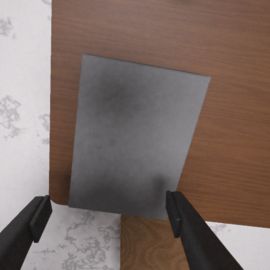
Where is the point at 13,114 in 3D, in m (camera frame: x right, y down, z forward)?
(-0.088, -0.015, 0.146)

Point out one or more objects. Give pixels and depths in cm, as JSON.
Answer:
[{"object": "box", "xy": [132, 134], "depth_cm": 12.6}, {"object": "block", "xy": [149, 245], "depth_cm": 15.3}]

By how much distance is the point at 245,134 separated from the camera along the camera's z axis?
161 millimetres

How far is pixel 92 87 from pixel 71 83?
33 millimetres

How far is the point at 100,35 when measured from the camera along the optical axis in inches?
5.13

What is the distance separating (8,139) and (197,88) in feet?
0.454

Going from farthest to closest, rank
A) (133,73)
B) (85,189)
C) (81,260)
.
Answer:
(81,260), (85,189), (133,73)

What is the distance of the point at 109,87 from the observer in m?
0.115

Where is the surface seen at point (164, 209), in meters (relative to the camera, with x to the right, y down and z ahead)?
(0.020, 0.052, 0.148)

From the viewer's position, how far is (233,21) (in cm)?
13.2

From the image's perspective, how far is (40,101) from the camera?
14.4cm

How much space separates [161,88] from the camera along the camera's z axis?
117 mm

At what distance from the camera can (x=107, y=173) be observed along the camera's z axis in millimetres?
135

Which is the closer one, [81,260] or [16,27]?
[16,27]

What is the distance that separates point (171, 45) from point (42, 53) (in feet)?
0.274

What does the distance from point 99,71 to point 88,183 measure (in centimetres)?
7.3

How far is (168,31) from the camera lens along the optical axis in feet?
0.433
